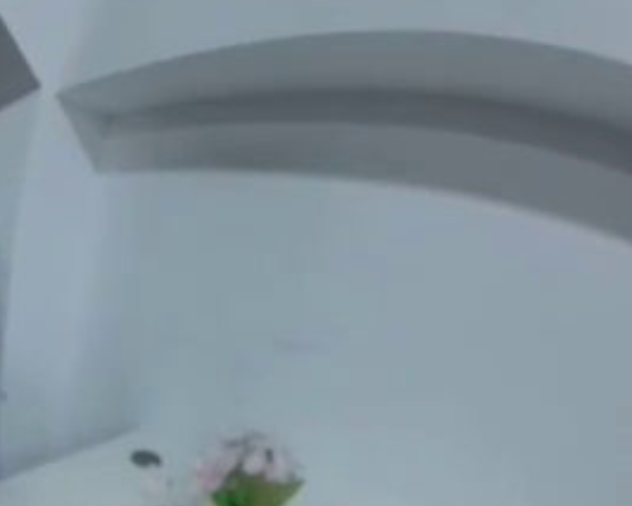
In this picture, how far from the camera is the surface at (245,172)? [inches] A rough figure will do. 25 in.
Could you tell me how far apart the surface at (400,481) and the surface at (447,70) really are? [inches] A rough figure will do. 23 in.
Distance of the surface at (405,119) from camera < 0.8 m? Yes.
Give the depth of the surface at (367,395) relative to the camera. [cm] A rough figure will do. 54 cm.
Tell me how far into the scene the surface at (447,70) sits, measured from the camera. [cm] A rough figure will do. 50 cm.
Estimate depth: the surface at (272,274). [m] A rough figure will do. 0.61 m.
